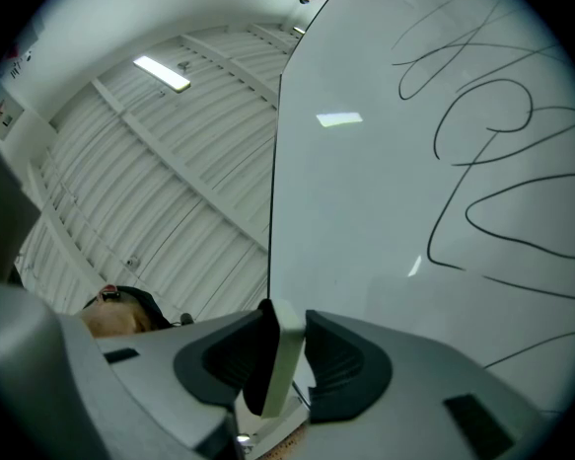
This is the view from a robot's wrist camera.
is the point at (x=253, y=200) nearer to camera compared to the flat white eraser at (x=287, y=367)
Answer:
no
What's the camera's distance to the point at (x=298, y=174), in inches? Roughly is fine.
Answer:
13 inches
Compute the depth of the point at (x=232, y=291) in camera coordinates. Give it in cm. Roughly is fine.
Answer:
153 centimetres
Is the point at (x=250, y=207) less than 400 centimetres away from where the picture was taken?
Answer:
yes
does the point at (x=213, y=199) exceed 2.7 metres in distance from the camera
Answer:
no
